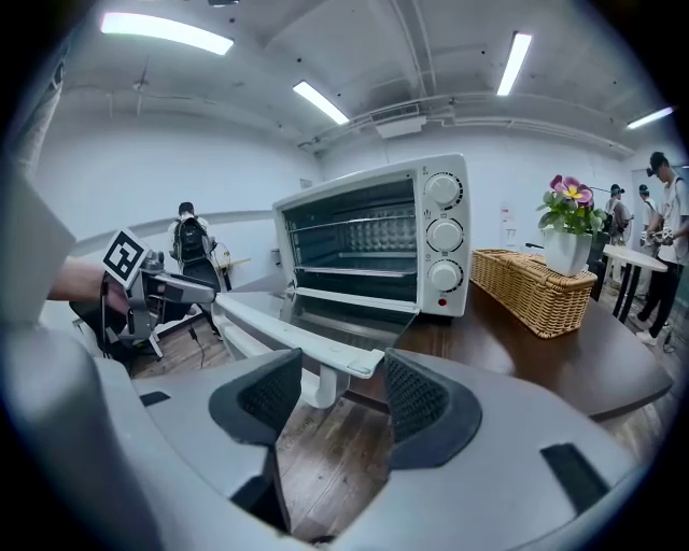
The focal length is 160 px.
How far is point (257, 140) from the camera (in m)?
2.340
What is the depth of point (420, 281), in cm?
25.2
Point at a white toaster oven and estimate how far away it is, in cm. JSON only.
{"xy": [381, 238], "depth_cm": 51.6}
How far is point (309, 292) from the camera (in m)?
0.410
